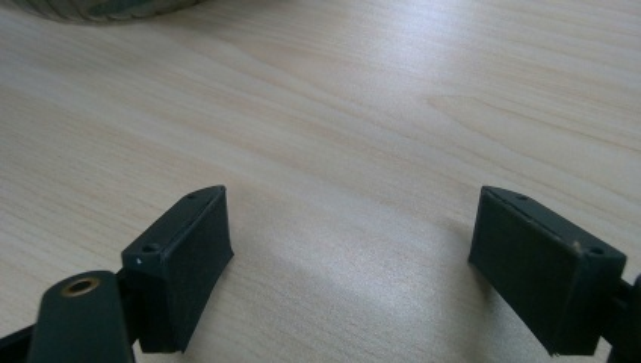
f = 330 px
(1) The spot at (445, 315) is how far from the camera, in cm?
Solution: I'd estimate 9.6 cm.
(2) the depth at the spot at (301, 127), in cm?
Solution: I'd estimate 13.0 cm.
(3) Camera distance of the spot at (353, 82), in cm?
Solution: That's 14.2 cm.
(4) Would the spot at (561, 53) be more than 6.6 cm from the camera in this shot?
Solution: yes
